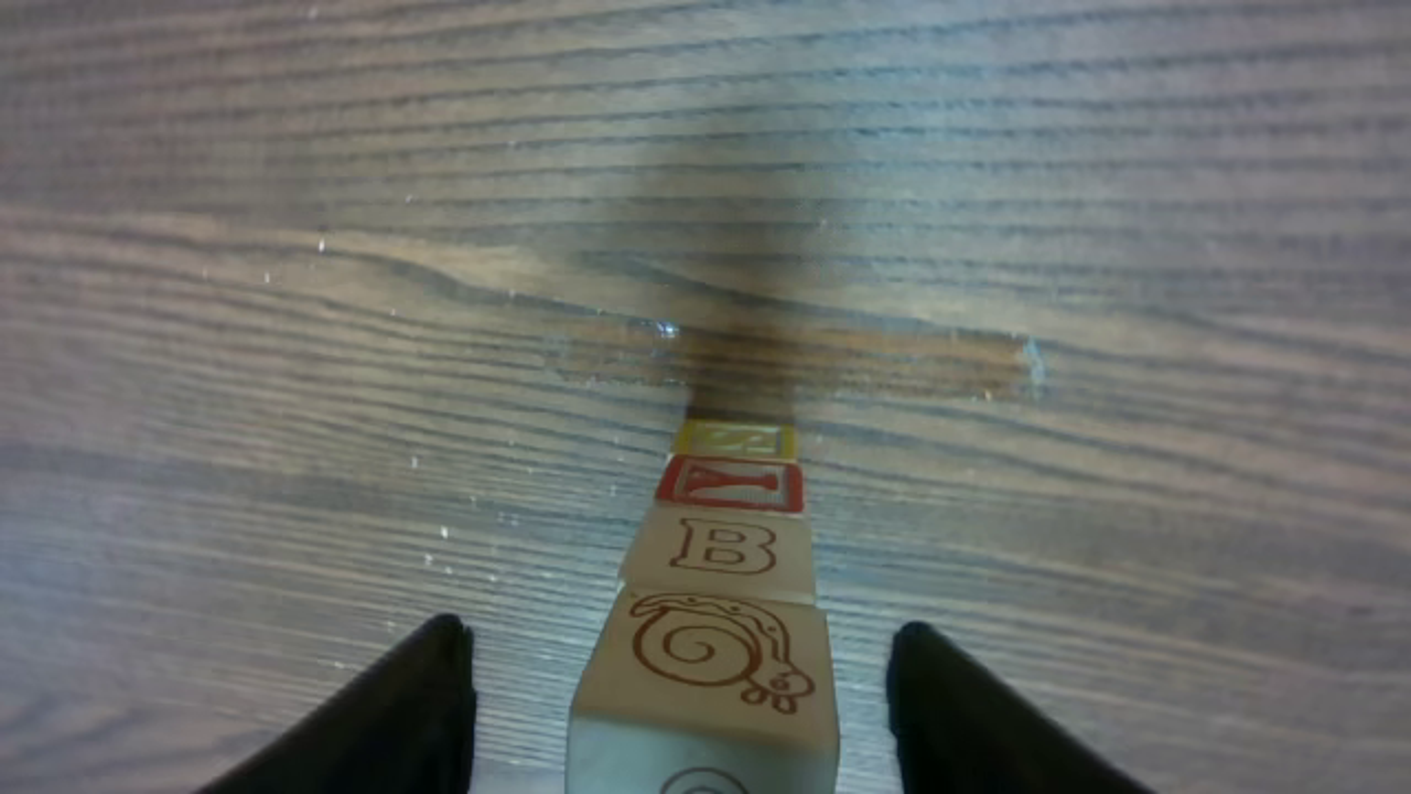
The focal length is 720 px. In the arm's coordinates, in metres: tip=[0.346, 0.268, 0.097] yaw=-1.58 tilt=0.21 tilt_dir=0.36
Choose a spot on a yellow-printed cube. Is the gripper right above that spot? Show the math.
Yellow-printed cube: at (728, 440)
Spot straight below the gripper: (697, 656)
Gap right in the picture ≈ 0.000 m
Gap up in the picture ≈ 0.002 m
Picture right, in the arm's axes = (cos(yaw), sin(yaw)) = (cos(-1.58), sin(-1.58)) = (-0.009, -1.000)
Picture up, in the arm's axes = (-sin(yaw), cos(yaw)) = (1.000, -0.009)
Move = gap right × picture right + gap up × picture up = 0.000 × (-0.009, -1.000) + 0.002 × (1.000, -0.009) = (0.002, 0.000) m
Goal = tip + move = (0.346, 0.268) + (0.002, 0.000) = (0.348, 0.268) m
Distance to move = √(0.002² + 0.000²) = 0.002 m
Lined up (within 0.02 m)? 0.002 < 0.02, so yes
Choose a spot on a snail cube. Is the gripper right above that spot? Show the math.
Snail cube: at (702, 715)
Spot straight below the gripper: (697, 656)
Gap right in the picture ≈ 0.002 m
Gap up in the picture ≈ 0.003 m
Picture right, in the arm's axes = (cos(yaw), sin(yaw)) = (cos(-1.58), sin(-1.58)) = (-0.009, -1.000)
Picture up, in the arm's axes = (-sin(yaw), cos(yaw)) = (1.000, -0.009)
Move = gap right × picture right + gap up × picture up = 0.002 × (-0.009, -1.000) + 0.003 × (1.000, -0.009) = (0.003, -0.002) m
Goal = tip + move = (0.346, 0.268) + (0.003, -0.002) = (0.349, 0.266) m
Distance to move = √(0.003² + (-0.002)²) = 0.004 m
Lined up (within 0.02 m)? 0.004 < 0.02, so yes
